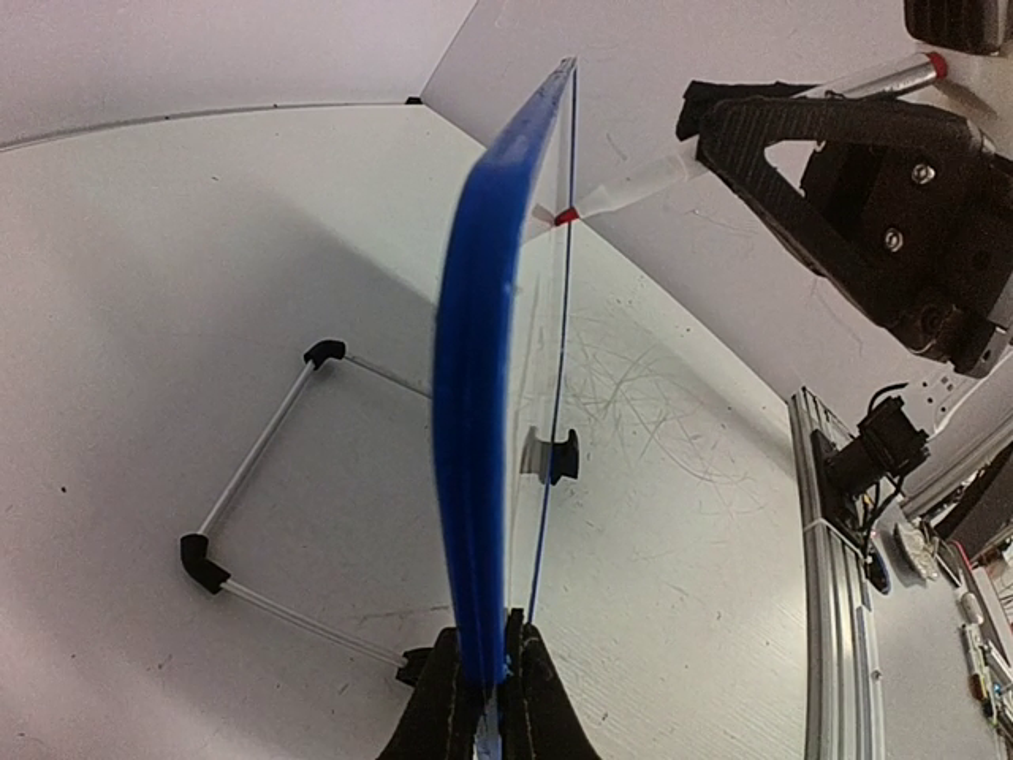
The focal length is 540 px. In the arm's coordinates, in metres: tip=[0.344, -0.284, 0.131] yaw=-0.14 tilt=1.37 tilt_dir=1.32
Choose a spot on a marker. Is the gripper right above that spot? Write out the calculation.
Marker: at (891, 79)
Where the gripper would land: (326, 741)
Error right in the picture ≈ 0.051 m
Error up in the picture ≈ 0.095 m
Picture right, in the arm's axes = (cos(yaw), sin(yaw)) = (cos(-0.14), sin(-0.14)) = (0.990, -0.140)
Picture up, in the arm's axes = (-sin(yaw), cos(yaw)) = (0.140, 0.990)
Move = error right * picture right + error up * picture up = 0.051 * (0.990, -0.140) + 0.095 * (0.140, 0.990) = (0.064, 0.087) m
New position = tip + move = (0.344, -0.284) + (0.064, 0.087) = (0.408, -0.197) m
Length of the move = sqrt(0.064^2 + 0.087^2) = 0.108 m
Lined up (within 0.02 m)? 0.108 >= 0.02, so no
